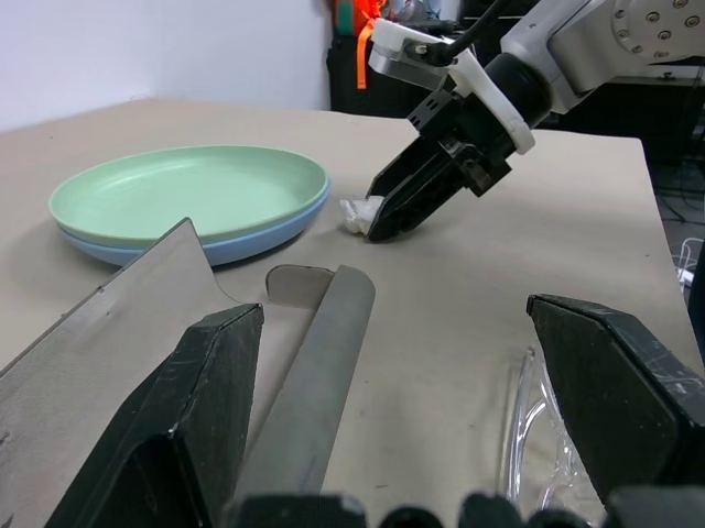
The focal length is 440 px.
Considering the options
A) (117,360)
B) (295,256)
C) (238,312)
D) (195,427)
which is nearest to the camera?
(195,427)

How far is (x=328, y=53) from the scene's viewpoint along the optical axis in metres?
1.224

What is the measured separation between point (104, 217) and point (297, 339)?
0.200 m

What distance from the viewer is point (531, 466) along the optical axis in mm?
154

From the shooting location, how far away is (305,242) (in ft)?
0.978

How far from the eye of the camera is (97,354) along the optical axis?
0.151 m

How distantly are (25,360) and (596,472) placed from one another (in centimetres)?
14.7

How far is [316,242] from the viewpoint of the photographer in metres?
0.298

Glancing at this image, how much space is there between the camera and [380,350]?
208 mm

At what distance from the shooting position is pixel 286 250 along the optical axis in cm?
28.9

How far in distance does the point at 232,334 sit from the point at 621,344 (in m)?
0.067

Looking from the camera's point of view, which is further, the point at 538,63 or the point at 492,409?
the point at 538,63

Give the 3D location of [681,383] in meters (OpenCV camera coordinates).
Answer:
(0.047, 0.017, 0.062)

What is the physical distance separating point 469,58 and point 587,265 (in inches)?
5.71

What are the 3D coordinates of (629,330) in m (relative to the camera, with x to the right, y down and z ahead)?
(0.047, 0.011, 0.072)

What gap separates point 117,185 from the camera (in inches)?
14.45

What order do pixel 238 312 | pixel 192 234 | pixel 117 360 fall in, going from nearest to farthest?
pixel 238 312 < pixel 117 360 < pixel 192 234

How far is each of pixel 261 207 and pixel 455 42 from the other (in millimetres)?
185

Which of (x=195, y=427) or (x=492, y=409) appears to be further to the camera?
(x=492, y=409)

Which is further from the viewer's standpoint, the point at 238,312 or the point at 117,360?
the point at 117,360

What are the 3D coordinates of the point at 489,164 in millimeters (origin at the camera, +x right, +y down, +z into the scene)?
(82, -61, 259)

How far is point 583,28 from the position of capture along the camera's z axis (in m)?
0.229

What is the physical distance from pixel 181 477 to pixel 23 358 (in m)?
0.096
